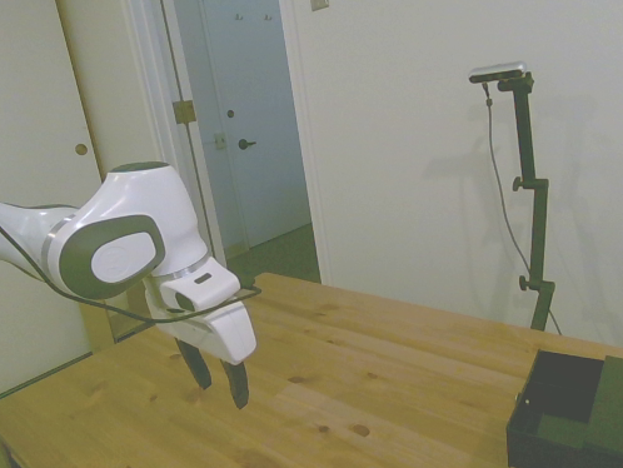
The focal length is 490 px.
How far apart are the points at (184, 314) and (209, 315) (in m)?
0.085
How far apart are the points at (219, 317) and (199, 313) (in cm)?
2.6
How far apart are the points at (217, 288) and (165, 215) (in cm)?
10.5
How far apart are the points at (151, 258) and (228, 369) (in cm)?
18.9
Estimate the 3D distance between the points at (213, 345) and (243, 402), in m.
0.110
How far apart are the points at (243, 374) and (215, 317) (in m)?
0.125
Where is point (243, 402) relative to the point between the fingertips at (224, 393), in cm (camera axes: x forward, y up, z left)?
-3.3, 0.0, -3.4
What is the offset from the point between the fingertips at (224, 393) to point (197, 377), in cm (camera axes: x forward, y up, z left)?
1.2, 2.0, 4.3
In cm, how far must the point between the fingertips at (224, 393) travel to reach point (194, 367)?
5.8
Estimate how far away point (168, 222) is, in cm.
57.8
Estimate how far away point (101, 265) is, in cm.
51.1
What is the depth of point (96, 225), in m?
0.515
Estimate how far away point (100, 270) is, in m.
0.510
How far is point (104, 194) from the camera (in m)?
0.548
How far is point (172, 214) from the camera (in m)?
0.581
